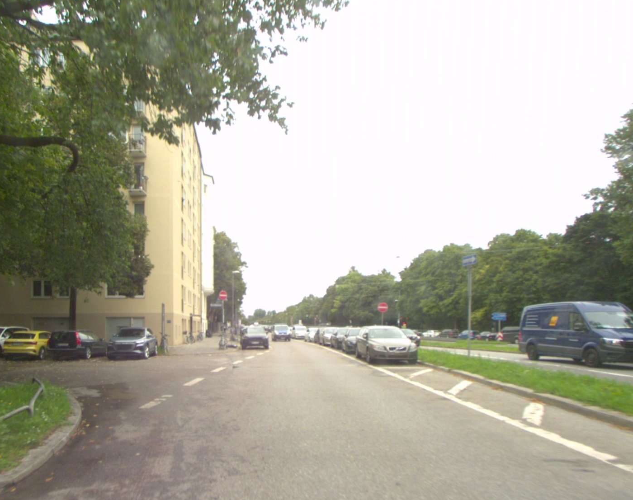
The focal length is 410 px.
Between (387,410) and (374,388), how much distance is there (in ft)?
9.01

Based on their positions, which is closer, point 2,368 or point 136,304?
point 2,368

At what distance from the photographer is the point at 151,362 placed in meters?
17.0

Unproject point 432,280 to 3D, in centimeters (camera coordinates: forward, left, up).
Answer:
(8422, -2059, -627)

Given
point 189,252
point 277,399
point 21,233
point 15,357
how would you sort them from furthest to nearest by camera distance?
point 189,252 → point 15,357 → point 21,233 → point 277,399

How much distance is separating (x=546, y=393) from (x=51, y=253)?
1233 cm

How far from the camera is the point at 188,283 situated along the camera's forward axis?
35.6 m

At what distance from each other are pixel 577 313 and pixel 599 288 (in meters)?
40.5

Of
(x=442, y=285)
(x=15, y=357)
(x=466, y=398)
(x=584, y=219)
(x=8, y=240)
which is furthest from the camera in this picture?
(x=442, y=285)

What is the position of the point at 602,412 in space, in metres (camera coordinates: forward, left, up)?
(7.15, -4.36, -2.60)

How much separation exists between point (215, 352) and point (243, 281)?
43.0 metres

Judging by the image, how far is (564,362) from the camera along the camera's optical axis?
19.4 m

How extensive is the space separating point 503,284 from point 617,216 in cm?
1576

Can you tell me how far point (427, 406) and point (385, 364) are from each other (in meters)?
8.56

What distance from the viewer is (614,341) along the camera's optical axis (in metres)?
16.9

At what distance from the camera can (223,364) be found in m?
16.3

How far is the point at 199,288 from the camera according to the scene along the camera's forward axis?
150ft

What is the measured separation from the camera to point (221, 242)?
64418 millimetres

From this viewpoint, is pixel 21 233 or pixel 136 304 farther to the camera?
pixel 136 304

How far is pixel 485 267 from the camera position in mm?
75724

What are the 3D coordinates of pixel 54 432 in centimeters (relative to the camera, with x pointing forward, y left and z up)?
(499, 381, -258)

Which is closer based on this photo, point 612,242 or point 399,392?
point 399,392

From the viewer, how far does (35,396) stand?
6.86 m
